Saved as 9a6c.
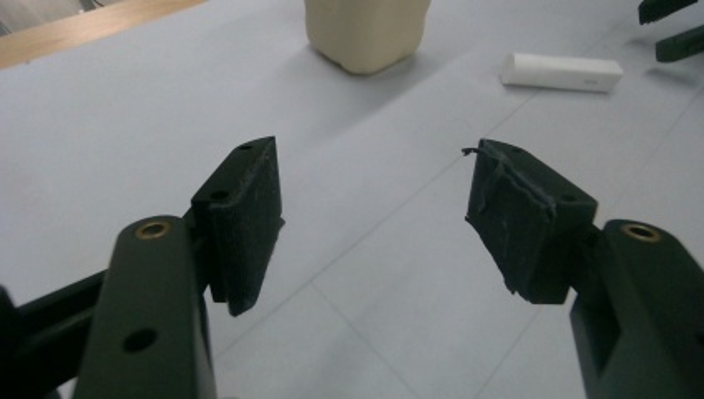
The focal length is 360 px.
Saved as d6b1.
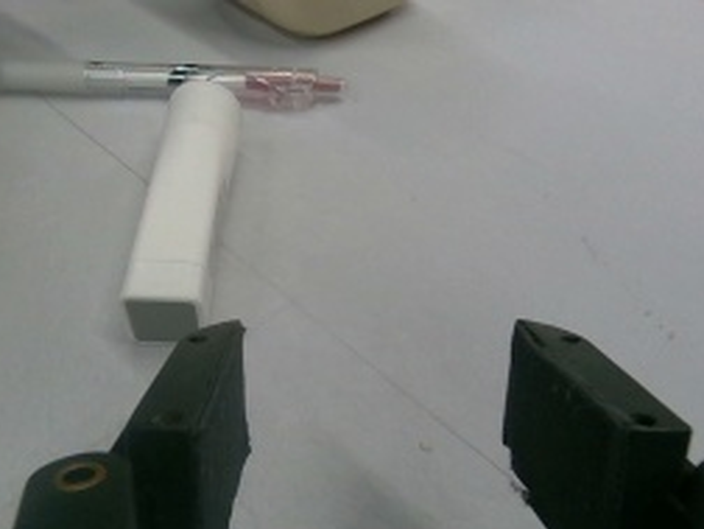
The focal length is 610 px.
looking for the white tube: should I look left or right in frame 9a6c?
right
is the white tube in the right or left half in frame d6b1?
left
